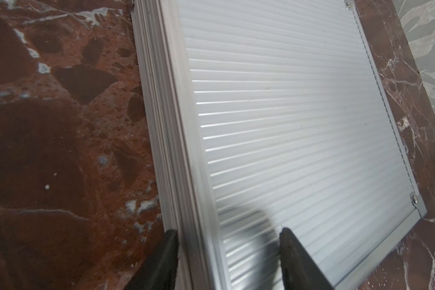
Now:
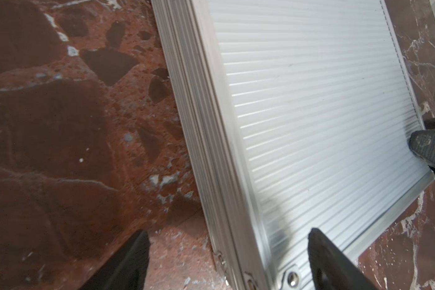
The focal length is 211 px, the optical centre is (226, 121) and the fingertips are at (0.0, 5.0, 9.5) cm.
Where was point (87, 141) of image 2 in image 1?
[55, 165]
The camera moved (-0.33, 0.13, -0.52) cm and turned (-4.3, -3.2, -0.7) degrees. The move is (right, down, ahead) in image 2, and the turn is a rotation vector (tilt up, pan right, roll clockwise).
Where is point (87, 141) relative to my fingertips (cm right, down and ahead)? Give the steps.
Match in image 1: (55, 165)
Lens distortion: small
Corrected for the turn = (55, 165) rotated by (4.3, 3.2, 0.7) degrees = (75, 145)
Disparity in x = 75 - 87 = -12 px
Pixels from centre = 75 - 226 = -151 px
Depth = (focal length * move right - pixels from centre * move ahead) / disparity = (211 * (-0.33) - (-151) * (-0.52)) / (-12) = (-69.63 - 78.52) / (-12) = -148.15 / (-12) = 12.3 cm
Right of the camera = (x - centre x) * depth / focal length = (87 - 226) * 12.3 / 211 = -8.1 cm
Down from the camera = (y - centre y) * depth / focal length = (141 - 121) * 12.3 / 211 = 1.2 cm
From the fingertips = (right, down, depth) - fingertips = (-8.1, 1.2, 12.3) - (0.0, 5.0, 9.5) = (-8.1, -3.8, 2.8) cm
Between the fingers? no
